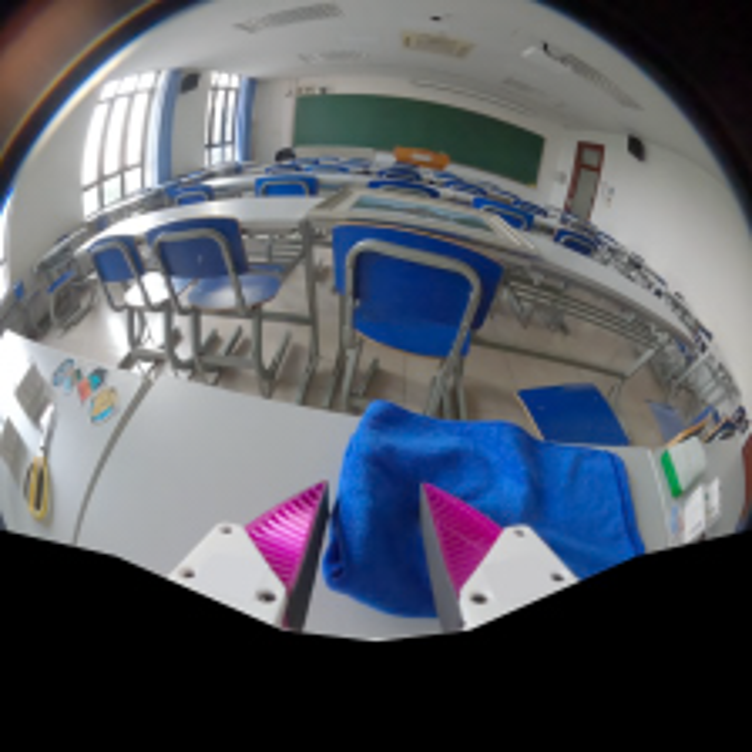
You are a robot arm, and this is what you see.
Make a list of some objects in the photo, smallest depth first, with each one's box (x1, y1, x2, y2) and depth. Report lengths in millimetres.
blue towel: [322, 400, 645, 618]; 196 mm
white desk: [77, 376, 440, 638]; 196 mm
blue chair: [332, 222, 504, 420]; 660 mm
blue chair: [148, 218, 292, 396]; 693 mm
blue chair: [517, 383, 631, 446]; 752 mm
blue chair: [164, 185, 215, 205]; 1278 mm
blue chair: [554, 228, 598, 258]; 1347 mm
blue chair: [473, 198, 534, 232]; 1375 mm
blue chair: [255, 171, 319, 198]; 1403 mm

